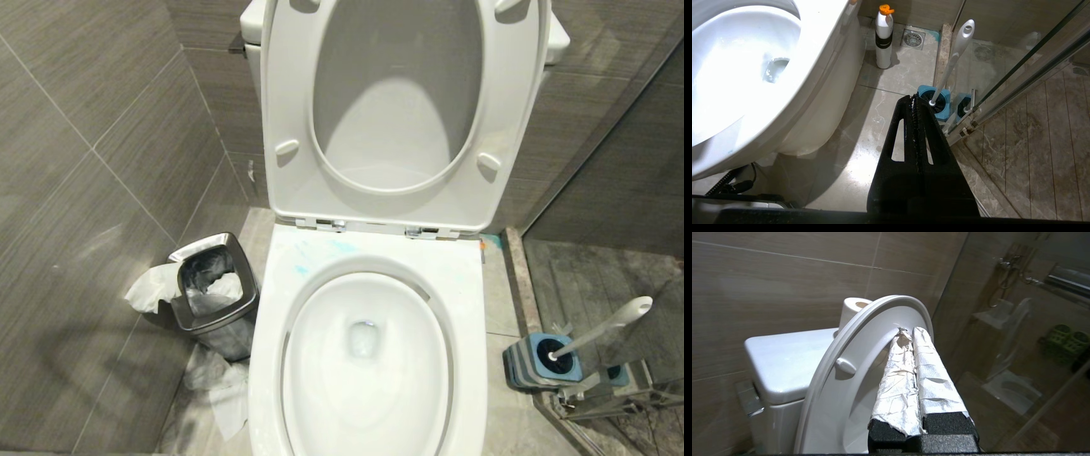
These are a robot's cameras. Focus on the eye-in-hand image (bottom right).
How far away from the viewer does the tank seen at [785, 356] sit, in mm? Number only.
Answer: 388
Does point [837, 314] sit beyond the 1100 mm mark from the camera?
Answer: no
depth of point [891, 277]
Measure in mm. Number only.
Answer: 680
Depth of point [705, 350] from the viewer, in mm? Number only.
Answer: 459
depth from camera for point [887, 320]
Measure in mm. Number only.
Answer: 364
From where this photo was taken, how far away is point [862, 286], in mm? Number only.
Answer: 629
